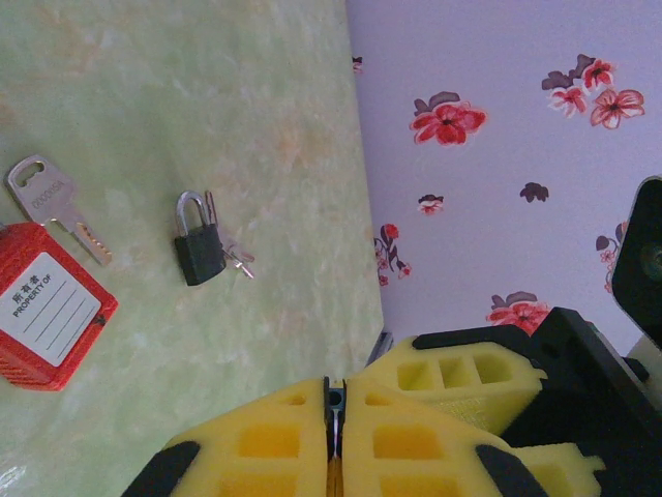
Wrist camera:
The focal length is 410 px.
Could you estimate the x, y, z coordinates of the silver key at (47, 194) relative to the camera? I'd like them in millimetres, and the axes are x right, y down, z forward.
(-110, -21, 156)

